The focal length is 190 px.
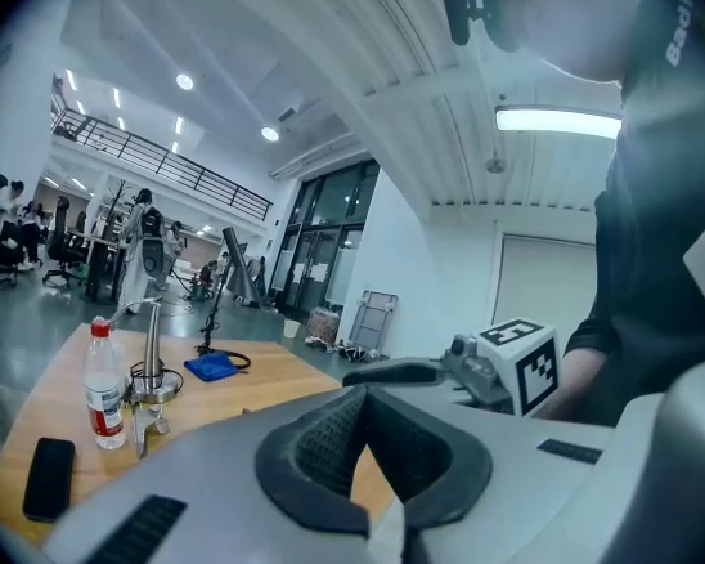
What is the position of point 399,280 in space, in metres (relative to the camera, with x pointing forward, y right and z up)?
(2.954, 0.728, 0.034)

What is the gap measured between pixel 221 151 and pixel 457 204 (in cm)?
581.9

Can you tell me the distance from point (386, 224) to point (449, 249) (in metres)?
1.200

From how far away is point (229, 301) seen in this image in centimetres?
446.2

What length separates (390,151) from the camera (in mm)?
1775

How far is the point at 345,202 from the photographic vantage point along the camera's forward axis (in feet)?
14.303

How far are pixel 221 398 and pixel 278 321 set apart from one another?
3.848 metres

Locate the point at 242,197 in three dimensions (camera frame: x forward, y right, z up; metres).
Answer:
(5.012, -3.159, 2.440)

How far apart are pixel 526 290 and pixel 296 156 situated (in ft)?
19.913

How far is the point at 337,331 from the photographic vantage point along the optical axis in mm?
3371

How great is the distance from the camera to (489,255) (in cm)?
228.6

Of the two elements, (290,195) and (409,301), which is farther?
(290,195)

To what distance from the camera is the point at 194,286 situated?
3551 mm

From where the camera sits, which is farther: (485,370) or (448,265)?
(448,265)

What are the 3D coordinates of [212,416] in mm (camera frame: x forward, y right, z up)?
(355, -345, -319)

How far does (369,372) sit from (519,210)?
3203 millimetres

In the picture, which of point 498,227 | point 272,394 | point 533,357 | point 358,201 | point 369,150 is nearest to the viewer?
point 533,357

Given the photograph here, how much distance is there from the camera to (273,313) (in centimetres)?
475.3

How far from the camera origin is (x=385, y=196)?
3500 millimetres

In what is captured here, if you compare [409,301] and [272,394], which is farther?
[409,301]

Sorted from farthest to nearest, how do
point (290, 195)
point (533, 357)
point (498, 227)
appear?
point (290, 195) → point (498, 227) → point (533, 357)

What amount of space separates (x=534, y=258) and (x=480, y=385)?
307.4cm

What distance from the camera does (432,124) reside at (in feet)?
4.899
